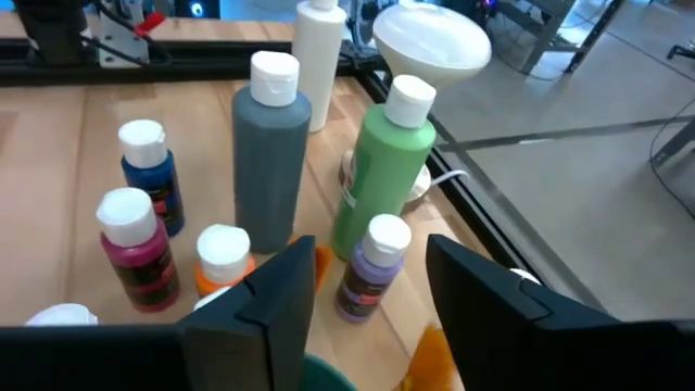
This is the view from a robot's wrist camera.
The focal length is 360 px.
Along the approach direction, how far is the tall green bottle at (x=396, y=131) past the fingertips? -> Roughly 123 mm.
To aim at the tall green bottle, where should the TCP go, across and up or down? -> 21 mm right and 13 mm up.
